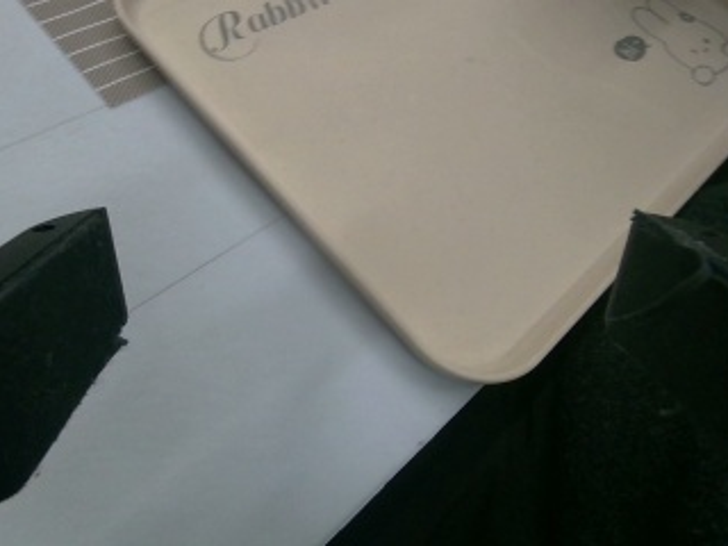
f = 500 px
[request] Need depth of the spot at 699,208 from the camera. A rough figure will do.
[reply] 11 inches.
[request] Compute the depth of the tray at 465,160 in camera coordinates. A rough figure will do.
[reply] 10 inches.
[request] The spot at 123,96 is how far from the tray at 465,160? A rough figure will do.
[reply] 7 inches.
